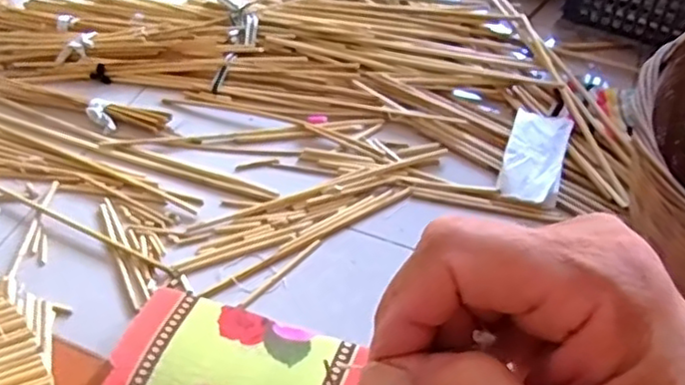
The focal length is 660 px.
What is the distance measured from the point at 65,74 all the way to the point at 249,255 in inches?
20.24

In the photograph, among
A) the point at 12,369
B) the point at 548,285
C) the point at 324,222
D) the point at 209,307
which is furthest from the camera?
the point at 324,222

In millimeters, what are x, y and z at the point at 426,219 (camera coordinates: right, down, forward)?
(121, 39, 954)

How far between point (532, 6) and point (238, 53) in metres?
0.580

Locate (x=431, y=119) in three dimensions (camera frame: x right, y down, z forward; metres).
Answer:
(0.146, -0.120, 1.084)

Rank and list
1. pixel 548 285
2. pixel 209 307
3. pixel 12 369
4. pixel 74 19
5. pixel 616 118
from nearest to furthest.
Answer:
pixel 548 285, pixel 12 369, pixel 209 307, pixel 616 118, pixel 74 19

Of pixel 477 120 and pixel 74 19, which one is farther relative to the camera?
pixel 74 19

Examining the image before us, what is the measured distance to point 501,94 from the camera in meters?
1.127

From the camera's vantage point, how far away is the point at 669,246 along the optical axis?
2.420 ft

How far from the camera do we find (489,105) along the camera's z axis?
112.0cm

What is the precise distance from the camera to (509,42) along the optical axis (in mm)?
1207

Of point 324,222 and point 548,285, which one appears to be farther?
point 324,222

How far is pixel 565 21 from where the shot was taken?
4.114 feet

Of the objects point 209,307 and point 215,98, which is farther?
point 215,98

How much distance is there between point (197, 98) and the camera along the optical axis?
1.138 m

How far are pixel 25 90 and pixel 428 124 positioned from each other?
2.282 feet

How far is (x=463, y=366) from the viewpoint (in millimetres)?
169

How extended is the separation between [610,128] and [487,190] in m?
0.241

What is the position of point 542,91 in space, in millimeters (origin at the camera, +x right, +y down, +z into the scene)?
(338, -171, 1119)

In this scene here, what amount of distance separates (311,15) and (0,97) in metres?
0.558

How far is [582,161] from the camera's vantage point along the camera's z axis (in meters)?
1.026

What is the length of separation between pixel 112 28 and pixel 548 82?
779 mm

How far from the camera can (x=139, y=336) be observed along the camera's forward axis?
0.842m
